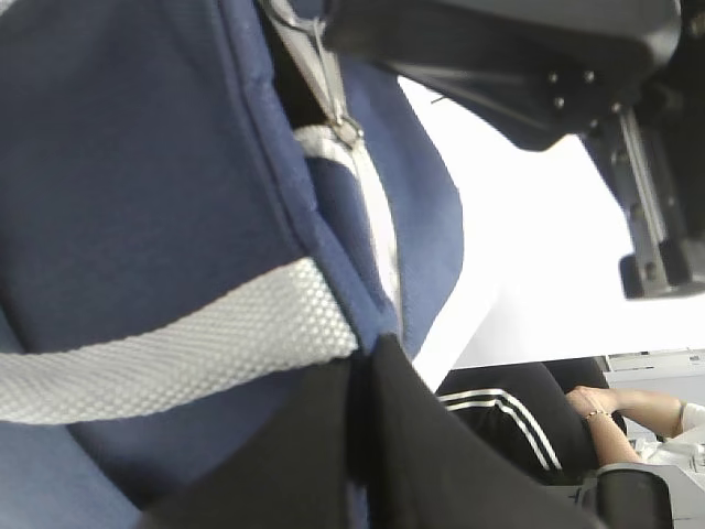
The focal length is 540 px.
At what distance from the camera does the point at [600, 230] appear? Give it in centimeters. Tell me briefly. I'd say 69.2 centimetres.
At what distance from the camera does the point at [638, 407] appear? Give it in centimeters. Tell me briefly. I'd say 149.6 centimetres.
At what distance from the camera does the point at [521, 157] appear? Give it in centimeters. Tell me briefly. I'd say 70.8 centimetres.
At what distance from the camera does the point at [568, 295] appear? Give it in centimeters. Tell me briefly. I'd say 74.0 centimetres.
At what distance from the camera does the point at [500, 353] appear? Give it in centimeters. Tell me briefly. I'd say 81.9 centimetres.
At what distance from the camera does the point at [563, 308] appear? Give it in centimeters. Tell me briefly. I'd say 74.9 centimetres.
